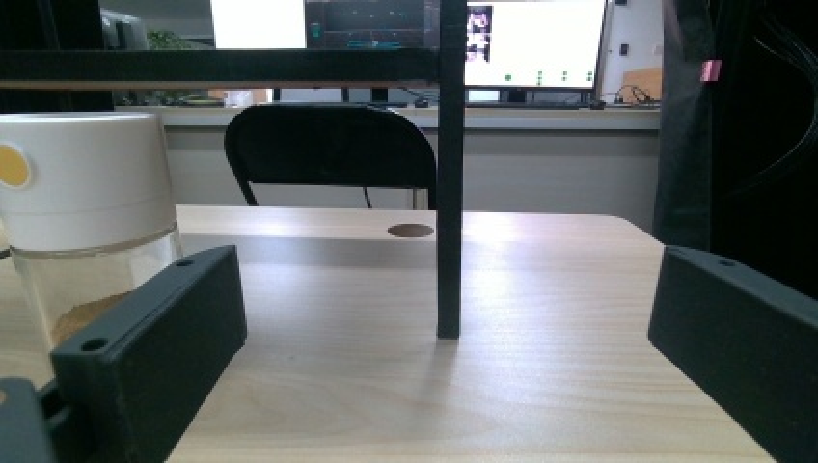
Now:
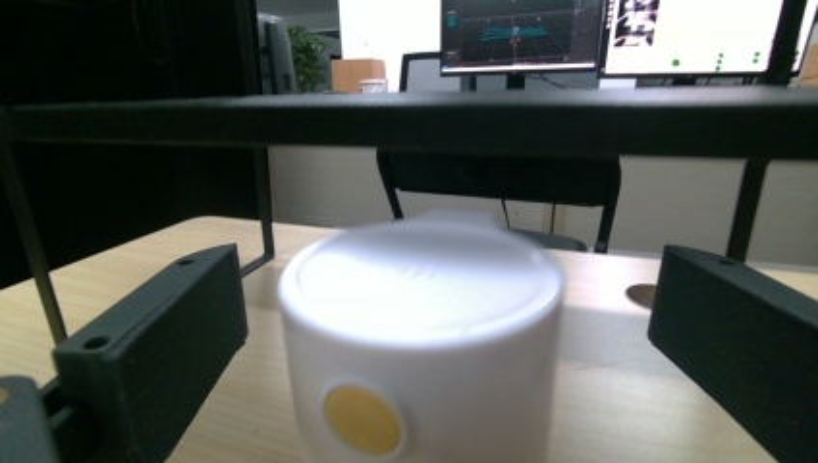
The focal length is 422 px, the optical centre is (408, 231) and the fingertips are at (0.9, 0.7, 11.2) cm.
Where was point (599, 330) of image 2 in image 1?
[363, 248]
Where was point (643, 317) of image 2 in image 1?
[397, 242]
